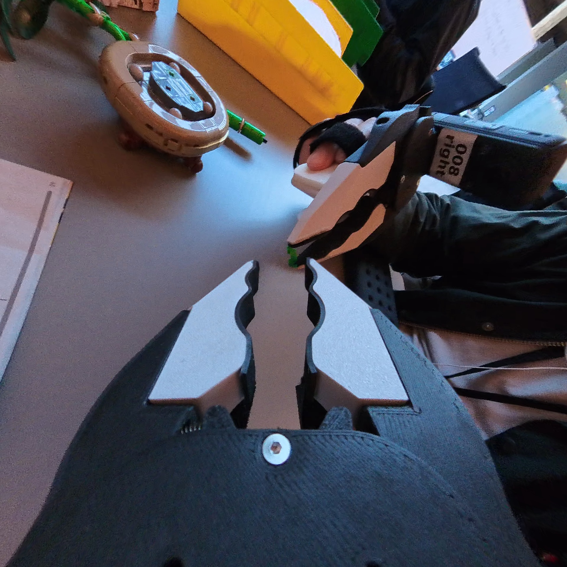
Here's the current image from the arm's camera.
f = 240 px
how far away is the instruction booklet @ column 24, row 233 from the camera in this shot About 15.4 cm
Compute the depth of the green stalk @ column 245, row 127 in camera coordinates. About 29.5 cm
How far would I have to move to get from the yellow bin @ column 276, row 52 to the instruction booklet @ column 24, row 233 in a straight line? About 40.4 cm
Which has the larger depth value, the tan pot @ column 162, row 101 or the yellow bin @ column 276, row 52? The yellow bin
